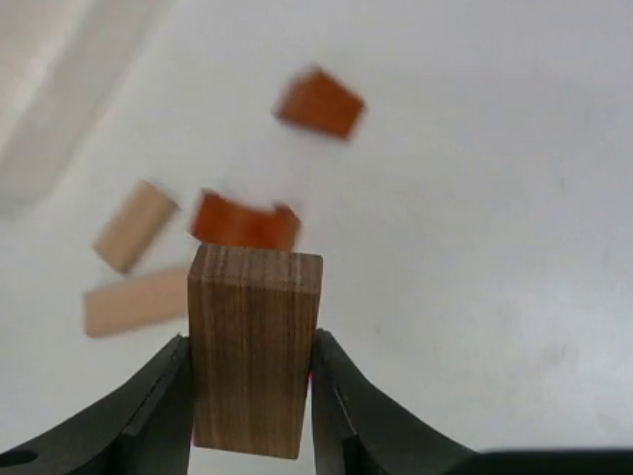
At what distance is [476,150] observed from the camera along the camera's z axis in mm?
327

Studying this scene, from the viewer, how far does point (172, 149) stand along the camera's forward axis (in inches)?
15.00

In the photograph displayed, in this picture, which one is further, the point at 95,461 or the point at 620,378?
the point at 620,378

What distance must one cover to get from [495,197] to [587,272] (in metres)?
0.06

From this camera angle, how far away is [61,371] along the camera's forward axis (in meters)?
0.36

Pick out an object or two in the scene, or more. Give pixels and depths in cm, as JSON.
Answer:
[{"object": "dark striped block", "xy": [254, 351], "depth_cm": 13.9}, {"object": "tray", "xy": [55, 51], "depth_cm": 38.4}]

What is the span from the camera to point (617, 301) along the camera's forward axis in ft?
0.94

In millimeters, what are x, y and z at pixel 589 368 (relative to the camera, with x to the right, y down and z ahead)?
(132, 64, 283)

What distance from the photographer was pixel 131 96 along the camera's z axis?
15.83 inches

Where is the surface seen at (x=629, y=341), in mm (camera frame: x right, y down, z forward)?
(151, 50, 282)

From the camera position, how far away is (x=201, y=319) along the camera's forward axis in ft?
0.44

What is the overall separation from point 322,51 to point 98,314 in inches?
8.77

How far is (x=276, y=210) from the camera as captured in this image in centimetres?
34.5

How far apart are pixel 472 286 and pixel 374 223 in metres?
0.07

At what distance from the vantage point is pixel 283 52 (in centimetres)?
37.7

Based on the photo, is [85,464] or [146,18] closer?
[85,464]

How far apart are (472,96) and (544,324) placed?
0.439 ft

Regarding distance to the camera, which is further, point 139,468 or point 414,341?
point 414,341
